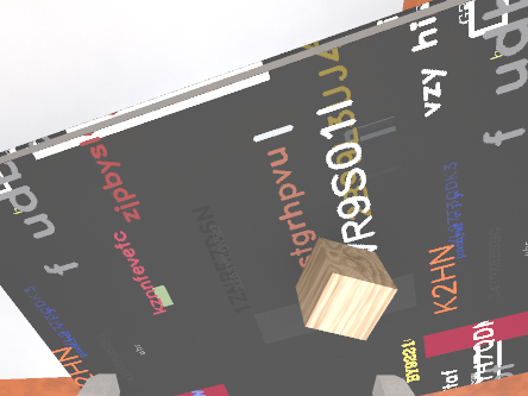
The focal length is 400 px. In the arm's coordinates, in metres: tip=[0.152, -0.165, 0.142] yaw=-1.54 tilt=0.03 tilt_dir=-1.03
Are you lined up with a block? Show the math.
Block: at (344, 289)
Where the gripper would land: (240, 241)
Offset right in the picture ≈ 0.035 m
Offset up in the picture ≈ -0.005 m
Picture right, in the arm's axes = (cos(yaw), sin(yaw)) = (cos(-1.54), sin(-1.54)) = (0.031, -1.000)
Picture up, in the arm's axes = (-sin(yaw), cos(yaw)) = (1.000, 0.031)
Move = offset right × picture right + offset up × picture up = 0.035 × (0.031, -1.000) + (-0.005) × (1.000, 0.031) = (-0.004, -0.035) m
Target = tip + move = (0.152, -0.165) + (-0.004, -0.035) = (0.148, -0.200) m
Length of the move = √((-0.004)² + (-0.035)²) = 0.035 m
Lined up (within 0.02 m)? 0.035 ≥ 0.02, so no
